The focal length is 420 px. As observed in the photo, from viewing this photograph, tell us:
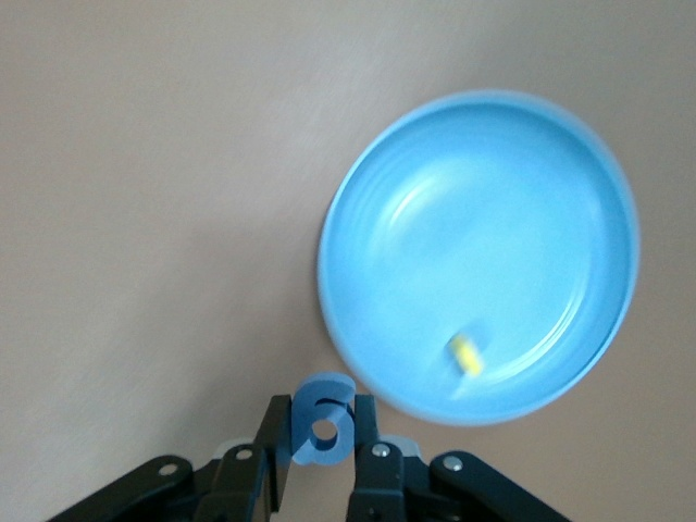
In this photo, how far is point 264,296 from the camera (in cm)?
26.4

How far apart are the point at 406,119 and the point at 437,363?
0.509 feet

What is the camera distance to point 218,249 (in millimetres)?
258

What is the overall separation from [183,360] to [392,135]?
0.615 feet

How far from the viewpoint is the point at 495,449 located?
0.294 meters

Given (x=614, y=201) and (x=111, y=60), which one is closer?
(x=111, y=60)

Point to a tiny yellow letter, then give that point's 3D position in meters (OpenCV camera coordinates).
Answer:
(467, 353), at (0.072, 0.056, 0.259)

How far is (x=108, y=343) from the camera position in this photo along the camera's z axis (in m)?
0.257

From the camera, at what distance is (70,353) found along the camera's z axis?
10.06 inches

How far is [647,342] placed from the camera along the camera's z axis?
0.977 feet

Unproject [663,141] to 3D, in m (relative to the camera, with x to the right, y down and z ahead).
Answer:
(0.212, -0.082, 0.282)

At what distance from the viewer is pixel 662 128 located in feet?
0.922

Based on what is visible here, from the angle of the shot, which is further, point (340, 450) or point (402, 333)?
point (402, 333)

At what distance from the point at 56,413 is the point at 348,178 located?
0.231 metres

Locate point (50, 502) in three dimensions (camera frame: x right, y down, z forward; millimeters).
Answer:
(-190, 152, 265)

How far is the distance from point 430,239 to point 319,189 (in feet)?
0.252

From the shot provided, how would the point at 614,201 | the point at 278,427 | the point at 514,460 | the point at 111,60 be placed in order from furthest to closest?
the point at 514,460 > the point at 614,201 > the point at 111,60 > the point at 278,427

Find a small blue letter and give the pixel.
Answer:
(323, 422)

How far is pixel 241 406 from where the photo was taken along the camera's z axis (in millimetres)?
271
